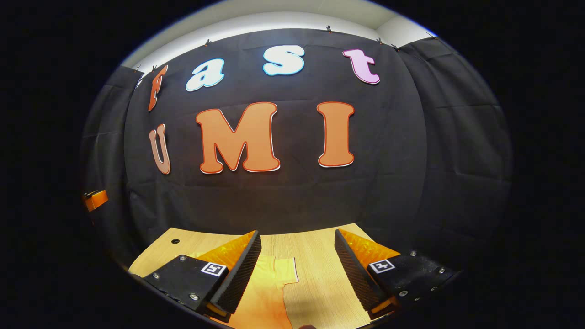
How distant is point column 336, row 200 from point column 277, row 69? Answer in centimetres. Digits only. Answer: 68.7
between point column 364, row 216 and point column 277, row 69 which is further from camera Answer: point column 364, row 216
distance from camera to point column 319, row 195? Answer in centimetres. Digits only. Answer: 60.8
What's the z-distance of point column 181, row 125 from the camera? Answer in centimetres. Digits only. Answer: 51.4
